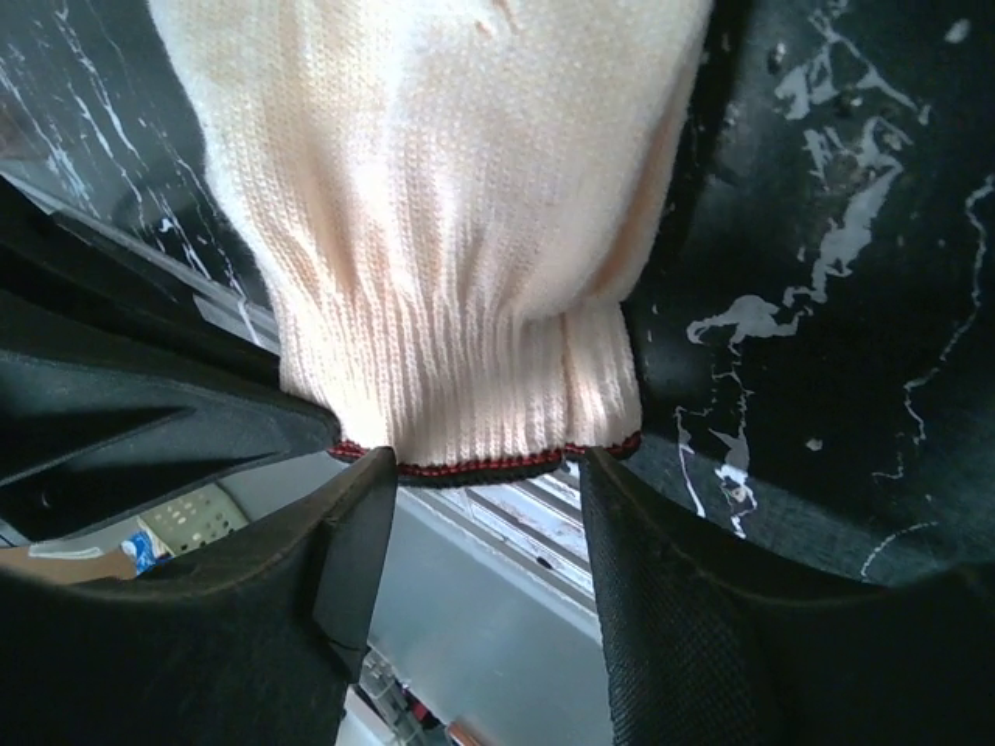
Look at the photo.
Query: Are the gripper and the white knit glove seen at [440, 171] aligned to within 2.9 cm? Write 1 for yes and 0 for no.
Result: 0
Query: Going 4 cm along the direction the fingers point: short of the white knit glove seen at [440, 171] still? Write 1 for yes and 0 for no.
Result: 0
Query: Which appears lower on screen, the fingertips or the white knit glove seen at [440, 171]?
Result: the fingertips
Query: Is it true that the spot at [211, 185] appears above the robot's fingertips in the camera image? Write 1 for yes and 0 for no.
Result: 1
